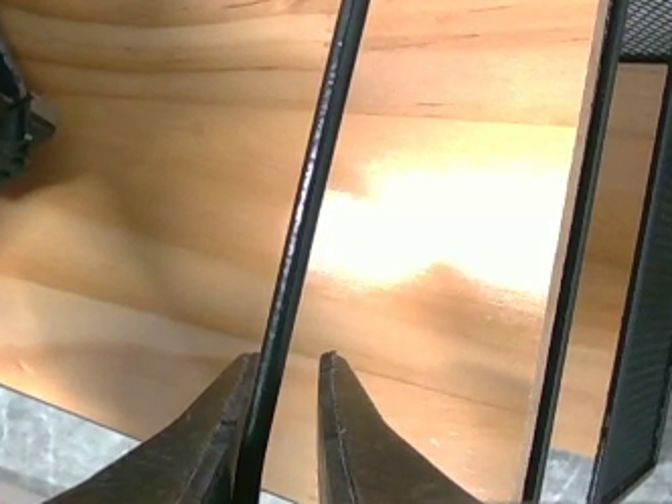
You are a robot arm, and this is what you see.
The along-axis distance from the fingertips to the wooden board at (x=169, y=29) works out to 0.12 metres.
